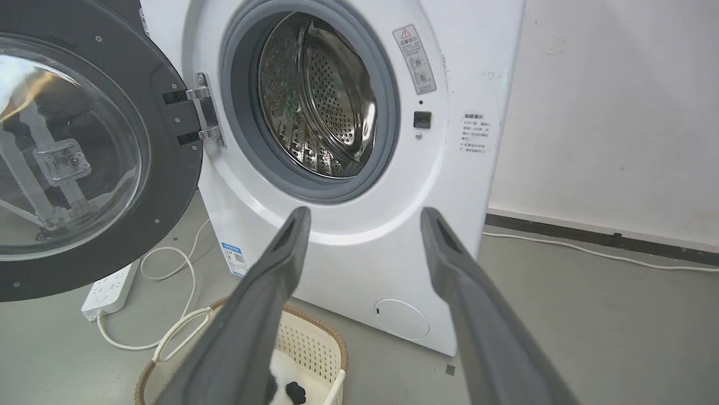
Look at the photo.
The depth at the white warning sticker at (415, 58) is 33.5 centimeters.
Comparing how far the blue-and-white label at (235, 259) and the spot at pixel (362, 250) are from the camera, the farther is the blue-and-white label at (235, 259).
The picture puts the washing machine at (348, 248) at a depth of 51.4 centimeters.
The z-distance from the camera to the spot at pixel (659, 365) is 50.5 centimeters.
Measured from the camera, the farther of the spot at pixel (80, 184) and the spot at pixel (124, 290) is the spot at pixel (124, 290).
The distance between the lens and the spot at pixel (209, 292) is 75.5 centimeters.
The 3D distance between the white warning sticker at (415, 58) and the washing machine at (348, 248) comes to 32.8 centimeters.
